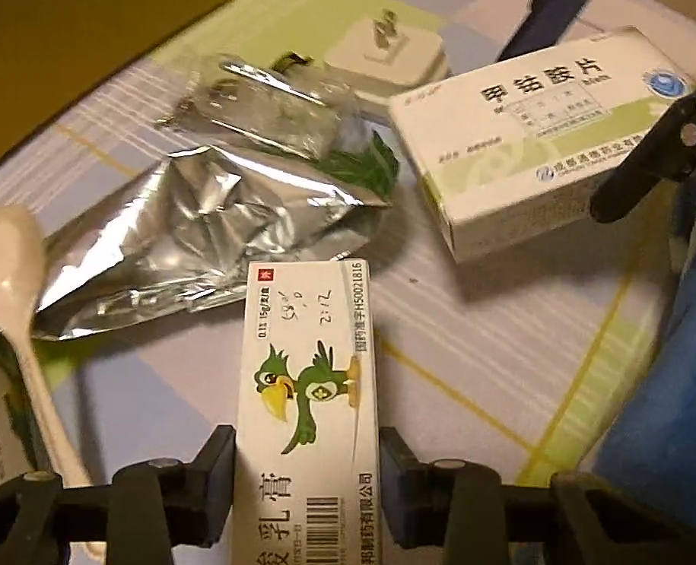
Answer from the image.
> Point (600, 389) or point (332, 537), which one's closer?
Point (332, 537).
> Depth-wise, which is further back, point (135, 182) or point (436, 195)?
Point (135, 182).
> Which is at a greater distance from the camera, point (68, 306) or point (533, 319)?
Point (533, 319).
> Need depth of point (237, 507) from the camera.
About 0.126 m.
> I want to know how far point (600, 389) is from point (332, 537).
About 0.140 m.
